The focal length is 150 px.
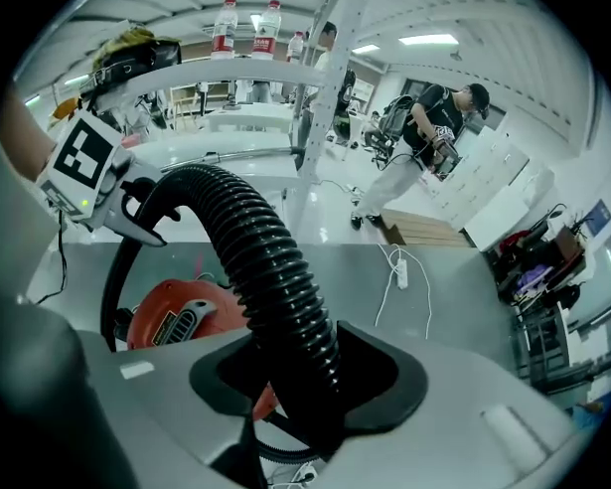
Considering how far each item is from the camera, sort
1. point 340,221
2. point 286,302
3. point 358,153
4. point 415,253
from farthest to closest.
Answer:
point 358,153 → point 340,221 → point 415,253 → point 286,302

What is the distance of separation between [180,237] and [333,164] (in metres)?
2.410

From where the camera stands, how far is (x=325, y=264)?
0.804 meters

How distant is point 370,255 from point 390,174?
71.4cm

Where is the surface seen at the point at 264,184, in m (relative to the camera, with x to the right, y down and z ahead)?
(-0.159, -0.235, 0.555)

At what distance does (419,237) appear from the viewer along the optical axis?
138.7 cm

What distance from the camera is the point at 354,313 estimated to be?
0.677 meters

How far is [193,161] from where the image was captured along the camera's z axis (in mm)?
484

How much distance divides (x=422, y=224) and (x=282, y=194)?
1789 millimetres

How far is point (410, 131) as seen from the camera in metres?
0.781

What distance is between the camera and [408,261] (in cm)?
96.3

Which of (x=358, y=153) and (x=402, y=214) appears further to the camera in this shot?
(x=358, y=153)

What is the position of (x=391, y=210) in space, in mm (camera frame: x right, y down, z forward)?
(1084, -434, 1711)

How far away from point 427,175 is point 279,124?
12.095 ft

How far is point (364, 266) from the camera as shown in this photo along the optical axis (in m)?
0.850

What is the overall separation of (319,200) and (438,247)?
4.441 ft

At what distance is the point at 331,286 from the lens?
2.414ft

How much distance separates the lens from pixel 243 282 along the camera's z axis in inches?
2.92

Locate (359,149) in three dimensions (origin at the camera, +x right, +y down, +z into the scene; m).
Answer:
(1.367, -2.438, 3.365)

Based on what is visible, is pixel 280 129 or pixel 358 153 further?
pixel 358 153

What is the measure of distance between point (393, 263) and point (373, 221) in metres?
0.838

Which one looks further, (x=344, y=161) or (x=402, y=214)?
(x=344, y=161)

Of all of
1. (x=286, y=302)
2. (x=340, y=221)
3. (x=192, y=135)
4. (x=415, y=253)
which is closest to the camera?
(x=286, y=302)
